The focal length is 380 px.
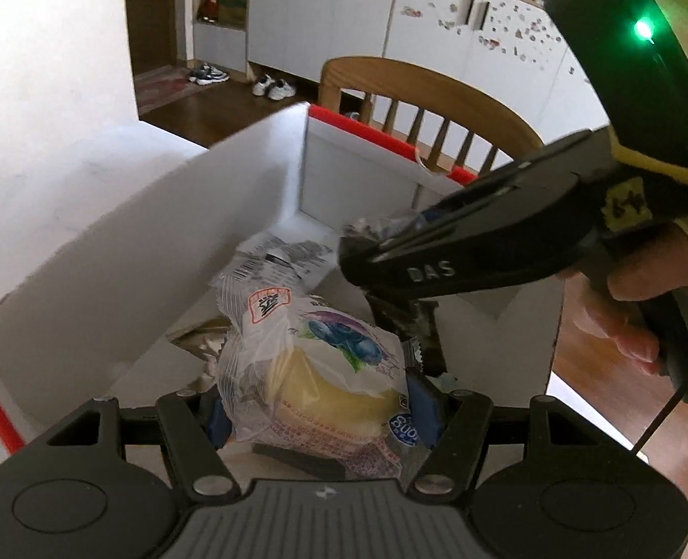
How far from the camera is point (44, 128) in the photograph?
776mm

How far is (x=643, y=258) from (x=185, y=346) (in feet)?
0.715

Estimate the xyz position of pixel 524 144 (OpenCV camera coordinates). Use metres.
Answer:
(0.311, -0.229, 0.566)

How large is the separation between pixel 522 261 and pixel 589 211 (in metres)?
0.027

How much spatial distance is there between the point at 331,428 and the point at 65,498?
0.087 metres

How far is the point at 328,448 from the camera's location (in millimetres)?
121

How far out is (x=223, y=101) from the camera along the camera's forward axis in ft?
6.929

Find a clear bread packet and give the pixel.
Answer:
(323, 367)

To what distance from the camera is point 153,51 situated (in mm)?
2205

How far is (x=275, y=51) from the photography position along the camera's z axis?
6.530ft

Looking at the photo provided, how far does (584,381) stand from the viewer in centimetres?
118.9

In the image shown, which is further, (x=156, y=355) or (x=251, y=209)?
(x=251, y=209)

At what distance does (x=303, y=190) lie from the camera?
1.064 ft

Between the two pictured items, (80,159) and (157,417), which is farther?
(80,159)

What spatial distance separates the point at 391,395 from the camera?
5.03 inches

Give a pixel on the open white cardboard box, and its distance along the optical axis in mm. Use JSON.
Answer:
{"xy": [127, 261], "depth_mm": 184}

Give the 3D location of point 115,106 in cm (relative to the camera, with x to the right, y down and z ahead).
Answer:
(-72.1, -56.0, 95.6)

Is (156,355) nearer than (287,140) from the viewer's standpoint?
Yes

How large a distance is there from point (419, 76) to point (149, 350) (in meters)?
0.641
